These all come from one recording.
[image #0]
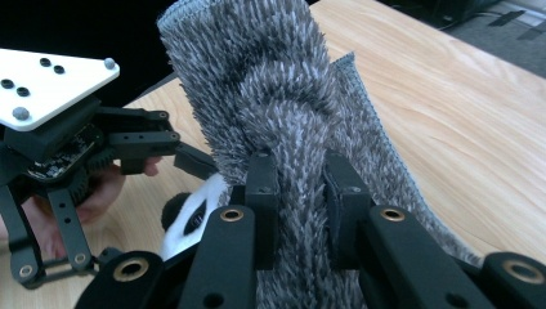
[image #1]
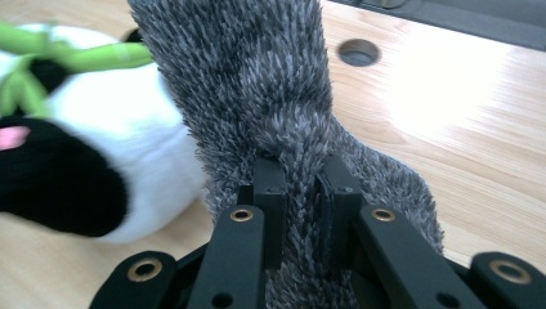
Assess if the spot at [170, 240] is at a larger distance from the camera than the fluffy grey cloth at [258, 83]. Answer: Yes.
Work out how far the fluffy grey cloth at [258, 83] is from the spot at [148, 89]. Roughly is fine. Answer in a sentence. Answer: The distance of the fluffy grey cloth at [258, 83] from the spot at [148, 89] is about 12 cm.
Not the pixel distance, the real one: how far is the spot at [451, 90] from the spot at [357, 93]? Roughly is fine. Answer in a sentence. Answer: Measured point to point, the spot at [451, 90] and the spot at [357, 93] are 10 cm apart.
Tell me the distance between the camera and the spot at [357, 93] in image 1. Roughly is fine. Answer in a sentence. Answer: From the lens, the spot at [357, 93] in image 1 is about 29 cm away.
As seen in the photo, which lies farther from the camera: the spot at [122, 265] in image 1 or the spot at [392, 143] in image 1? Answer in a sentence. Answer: Ranking the spot at [122, 265] in image 1 and the spot at [392, 143] in image 1 by depth, the farther comes out as the spot at [392, 143] in image 1.
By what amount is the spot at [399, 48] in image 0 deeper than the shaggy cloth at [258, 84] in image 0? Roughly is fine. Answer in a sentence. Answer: The camera's distance to the spot at [399, 48] in image 0 is greater than its distance to the shaggy cloth at [258, 84] in image 0 by 26 cm.
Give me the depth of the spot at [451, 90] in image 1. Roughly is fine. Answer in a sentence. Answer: From the lens, the spot at [451, 90] in image 1 is about 29 cm away.
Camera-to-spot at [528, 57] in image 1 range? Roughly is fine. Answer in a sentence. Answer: The range from the camera to the spot at [528, 57] in image 1 is 31 cm.
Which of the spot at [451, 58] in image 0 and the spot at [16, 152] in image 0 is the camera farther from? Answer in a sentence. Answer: Between the spot at [16, 152] in image 0 and the spot at [451, 58] in image 0, the one that lies farther from the camera is the spot at [451, 58] in image 0.
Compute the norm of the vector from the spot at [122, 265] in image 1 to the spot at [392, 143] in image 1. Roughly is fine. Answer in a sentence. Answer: The distance of the spot at [122, 265] in image 1 from the spot at [392, 143] in image 1 is about 25 cm.
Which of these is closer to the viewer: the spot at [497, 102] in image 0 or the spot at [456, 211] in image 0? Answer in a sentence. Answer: Weighing the spot at [497, 102] in image 0 against the spot at [456, 211] in image 0 for camera distance, the nearer is the spot at [456, 211] in image 0.
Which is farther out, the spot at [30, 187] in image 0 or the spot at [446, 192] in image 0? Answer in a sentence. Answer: Between the spot at [30, 187] in image 0 and the spot at [446, 192] in image 0, the greater distance from the camera belongs to the spot at [446, 192] in image 0.
